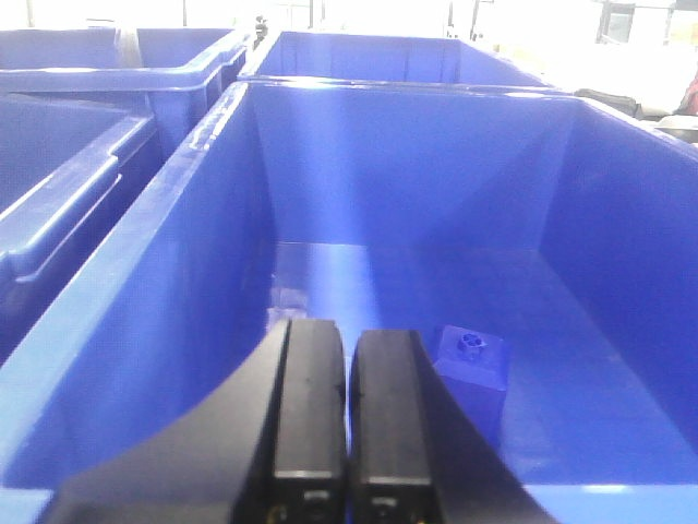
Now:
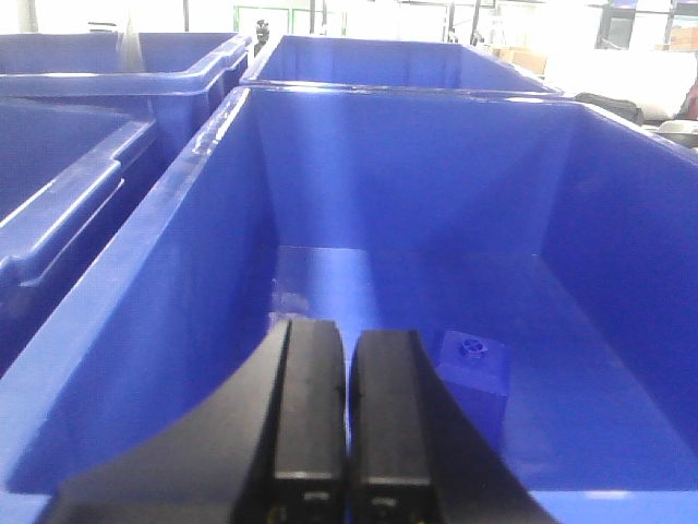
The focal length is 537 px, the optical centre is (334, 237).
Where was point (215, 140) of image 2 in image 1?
[213, 135]
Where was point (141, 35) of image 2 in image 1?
[138, 31]
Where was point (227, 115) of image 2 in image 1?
[225, 110]
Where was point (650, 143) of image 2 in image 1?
[650, 138]
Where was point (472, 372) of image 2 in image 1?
[471, 367]
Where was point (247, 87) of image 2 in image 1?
[245, 82]
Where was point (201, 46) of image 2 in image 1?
[199, 41]
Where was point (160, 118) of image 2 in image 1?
[158, 113]
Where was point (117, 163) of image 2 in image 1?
[114, 158]
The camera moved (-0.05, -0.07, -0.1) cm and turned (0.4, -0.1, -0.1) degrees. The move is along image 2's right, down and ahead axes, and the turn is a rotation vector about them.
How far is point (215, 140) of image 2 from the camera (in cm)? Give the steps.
Same point in image 1: (213, 135)
Lens distortion: small
Corrected for the turn = (213, 135) rotated by (-0.4, 0.1, 0.1) degrees = (214, 139)
Shift in x = 214 − 215 = -1 px, too small to triangulate
Estimated depth ≈ 35.3 cm
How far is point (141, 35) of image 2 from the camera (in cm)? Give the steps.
Same point in image 1: (138, 31)
Lens distortion: small
Corrected for the turn = (138, 31) rotated by (-0.4, 0.1, 0.1) degrees = (140, 35)
Shift in x = 140 − 141 = -1 px, too small to triangulate
Estimated depth ≈ 72.4 cm
